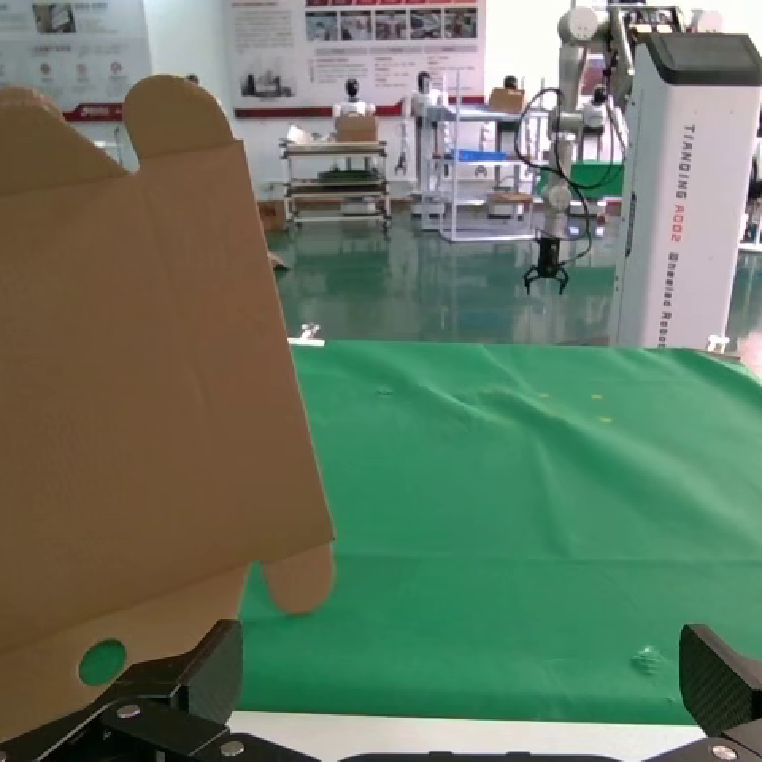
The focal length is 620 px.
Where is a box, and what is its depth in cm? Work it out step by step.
Pixel: (354, 127)
Endpoints: (337, 128), (378, 128)
Apparent span = 378 - 337 = 41 px
Real span: about 20.3 cm
Distance = focal length * real span / apparent span = 620 * 20.3 / 41 = 307.0 cm
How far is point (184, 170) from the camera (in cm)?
30.6
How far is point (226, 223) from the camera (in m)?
0.321
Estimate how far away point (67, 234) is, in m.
0.297
